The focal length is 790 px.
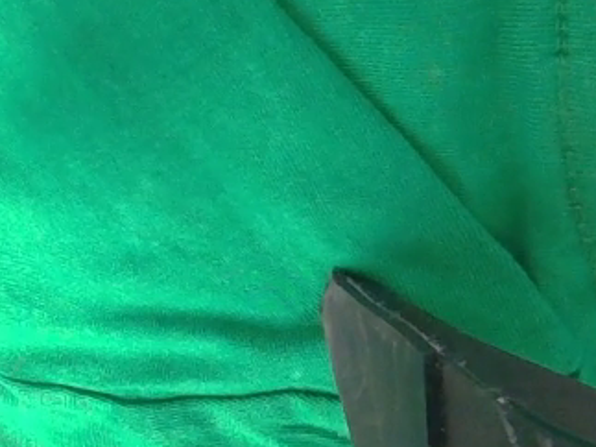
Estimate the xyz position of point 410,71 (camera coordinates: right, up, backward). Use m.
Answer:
(0.016, 0.023, -0.125)

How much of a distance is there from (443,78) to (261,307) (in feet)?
0.204

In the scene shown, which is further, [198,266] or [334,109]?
[198,266]

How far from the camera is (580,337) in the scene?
5.88 inches

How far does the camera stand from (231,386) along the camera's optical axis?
179 mm

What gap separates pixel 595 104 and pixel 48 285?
11.2cm

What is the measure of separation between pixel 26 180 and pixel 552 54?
9.5 cm

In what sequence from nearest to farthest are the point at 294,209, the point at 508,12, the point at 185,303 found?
the point at 508,12
the point at 294,209
the point at 185,303

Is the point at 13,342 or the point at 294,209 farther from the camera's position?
the point at 13,342

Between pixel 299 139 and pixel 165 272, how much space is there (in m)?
0.044

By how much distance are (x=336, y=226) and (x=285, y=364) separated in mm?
40

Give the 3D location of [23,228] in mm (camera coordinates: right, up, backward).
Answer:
(-57, -1, -158)

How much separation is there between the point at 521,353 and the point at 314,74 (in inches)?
2.52

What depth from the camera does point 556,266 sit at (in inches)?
5.57

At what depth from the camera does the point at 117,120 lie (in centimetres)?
14.1

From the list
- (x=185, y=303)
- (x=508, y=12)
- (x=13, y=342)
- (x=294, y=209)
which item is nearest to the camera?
(x=508, y=12)

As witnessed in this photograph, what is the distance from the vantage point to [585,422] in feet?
0.272

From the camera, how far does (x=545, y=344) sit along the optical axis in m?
0.151

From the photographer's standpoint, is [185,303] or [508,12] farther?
[185,303]

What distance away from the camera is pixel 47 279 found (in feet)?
0.551

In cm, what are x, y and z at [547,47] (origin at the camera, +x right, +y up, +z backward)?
(3.4, 2.5, -11.9)

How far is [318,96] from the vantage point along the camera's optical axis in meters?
0.131

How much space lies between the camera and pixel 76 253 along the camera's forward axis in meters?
0.160
